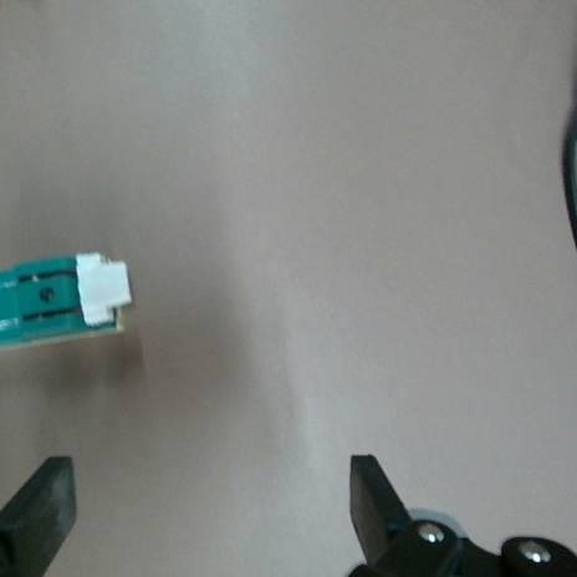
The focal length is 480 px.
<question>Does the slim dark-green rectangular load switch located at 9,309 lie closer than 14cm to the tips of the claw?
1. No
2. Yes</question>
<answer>1</answer>
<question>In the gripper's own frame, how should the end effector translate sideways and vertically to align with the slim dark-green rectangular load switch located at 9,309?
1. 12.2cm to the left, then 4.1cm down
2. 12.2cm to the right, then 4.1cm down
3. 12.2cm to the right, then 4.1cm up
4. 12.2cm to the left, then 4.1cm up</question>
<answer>4</answer>
